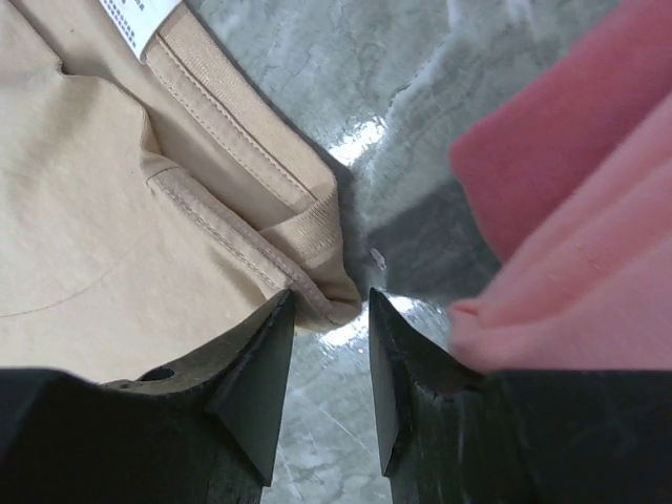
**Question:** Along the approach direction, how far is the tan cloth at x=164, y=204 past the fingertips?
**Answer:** The forward distance from the fingertips along the tool axis to the tan cloth at x=164, y=204 is 3.7 cm.

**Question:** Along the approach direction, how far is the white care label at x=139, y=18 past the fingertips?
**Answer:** The forward distance from the fingertips along the tool axis to the white care label at x=139, y=18 is 7.2 cm.

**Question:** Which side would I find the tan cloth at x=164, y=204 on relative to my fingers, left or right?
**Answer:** Relative to the end effector, the tan cloth at x=164, y=204 falls on the left.

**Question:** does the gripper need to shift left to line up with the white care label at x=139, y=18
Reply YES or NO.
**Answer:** YES

